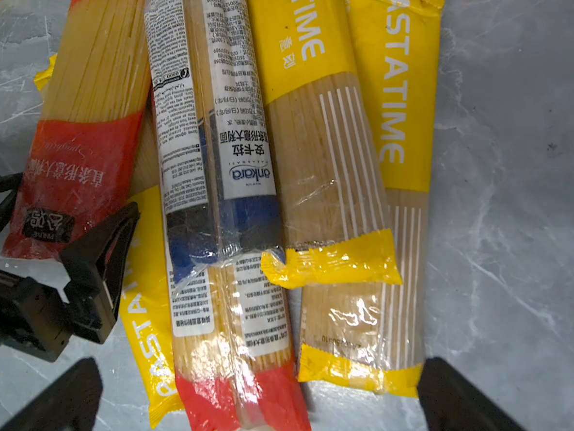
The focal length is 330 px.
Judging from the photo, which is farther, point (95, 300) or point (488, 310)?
point (488, 310)

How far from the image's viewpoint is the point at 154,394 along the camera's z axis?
24.8cm

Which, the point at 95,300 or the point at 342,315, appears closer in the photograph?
the point at 95,300

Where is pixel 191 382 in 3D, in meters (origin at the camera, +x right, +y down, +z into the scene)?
(-0.067, 0.108, 0.231)

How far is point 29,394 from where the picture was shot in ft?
0.97

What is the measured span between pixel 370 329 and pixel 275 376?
0.228ft

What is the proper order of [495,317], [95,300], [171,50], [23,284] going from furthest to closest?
[495,317] > [171,50] > [95,300] > [23,284]

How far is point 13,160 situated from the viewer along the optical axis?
0.30 meters

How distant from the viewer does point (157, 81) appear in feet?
0.72

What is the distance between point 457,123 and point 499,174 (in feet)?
0.14

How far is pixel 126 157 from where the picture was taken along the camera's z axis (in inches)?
9.03

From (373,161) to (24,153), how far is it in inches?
13.09

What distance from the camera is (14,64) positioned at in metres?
0.31

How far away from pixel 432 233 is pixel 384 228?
0.07 m

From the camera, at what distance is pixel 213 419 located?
0.23 metres

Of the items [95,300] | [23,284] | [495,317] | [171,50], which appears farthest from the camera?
[495,317]

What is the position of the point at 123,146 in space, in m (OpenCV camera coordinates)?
(-0.120, -0.048, 0.228)

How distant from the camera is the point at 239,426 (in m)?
0.23

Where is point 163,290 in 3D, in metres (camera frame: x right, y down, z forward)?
(-0.095, 0.054, 0.249)

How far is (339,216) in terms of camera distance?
199 millimetres

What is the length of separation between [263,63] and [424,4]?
116 millimetres

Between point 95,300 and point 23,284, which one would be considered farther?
point 95,300
